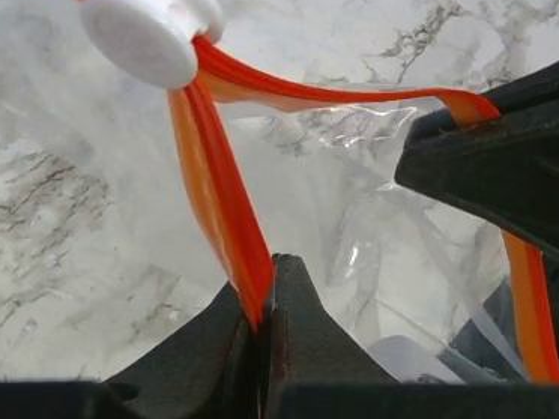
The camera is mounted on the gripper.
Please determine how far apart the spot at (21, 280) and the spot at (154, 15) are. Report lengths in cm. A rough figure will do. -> 28 cm
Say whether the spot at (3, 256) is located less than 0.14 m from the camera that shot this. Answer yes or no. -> No
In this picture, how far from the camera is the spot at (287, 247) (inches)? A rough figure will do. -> 16 in
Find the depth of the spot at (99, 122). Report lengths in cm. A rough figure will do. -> 36 cm
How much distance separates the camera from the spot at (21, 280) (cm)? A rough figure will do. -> 33 cm
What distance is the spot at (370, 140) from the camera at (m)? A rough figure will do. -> 0.46 m
